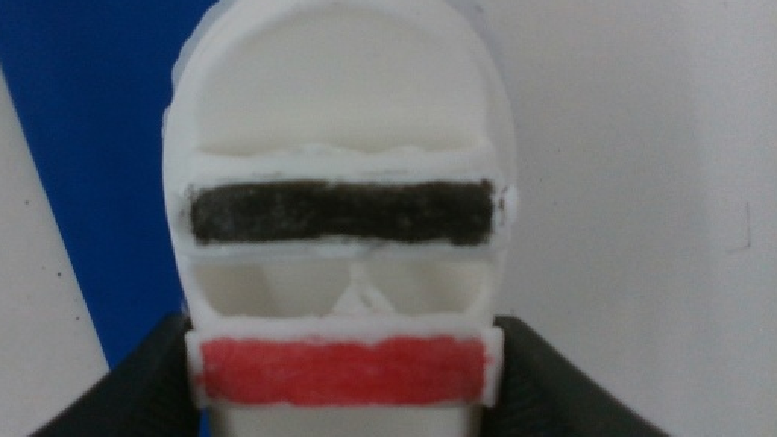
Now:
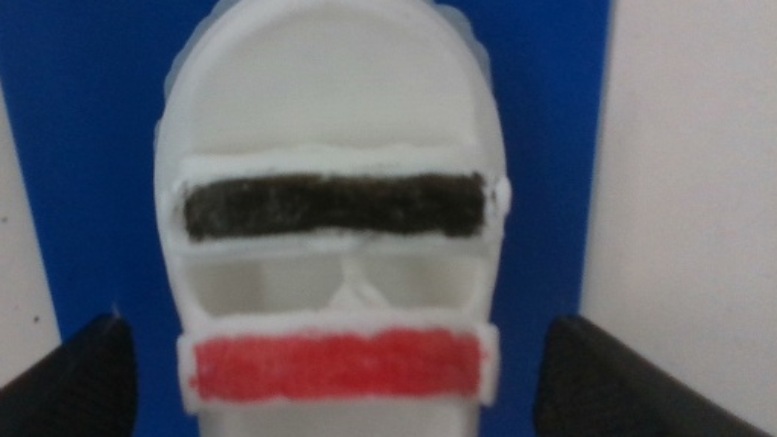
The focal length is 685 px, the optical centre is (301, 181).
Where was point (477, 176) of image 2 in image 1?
moved
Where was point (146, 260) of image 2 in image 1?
[137, 221]
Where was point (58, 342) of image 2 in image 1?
[84, 294]
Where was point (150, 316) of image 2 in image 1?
[147, 262]
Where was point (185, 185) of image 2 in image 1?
moved
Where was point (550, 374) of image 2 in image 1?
on the gripper
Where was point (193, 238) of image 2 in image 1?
moved
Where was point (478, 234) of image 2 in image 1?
moved
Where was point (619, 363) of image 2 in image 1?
on the gripper
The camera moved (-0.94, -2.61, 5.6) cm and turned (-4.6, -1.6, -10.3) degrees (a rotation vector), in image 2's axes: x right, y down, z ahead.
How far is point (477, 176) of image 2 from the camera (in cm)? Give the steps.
In image 1: it moved, so can't triangulate
Depth: about 9.5 cm
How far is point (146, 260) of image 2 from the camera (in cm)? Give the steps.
In image 1: (137, 221)
Lens distortion: small
Without the rotation = (137, 221) rotated by (4.6, 1.6, 10.3) degrees = (157, 138)
Disparity in y = 138 - 260 = -122 px
Pixels from centre = 138 - 181 = -43 px
Depth = (focal length * move down - pixels from centre * move ahead) / disparity = (685 * (-2.61) - (-43) * 5.6) / (-122) = (-1787.85 - (-240.8)) / (-122) = -1547.05 / (-122) = 12.7 cm
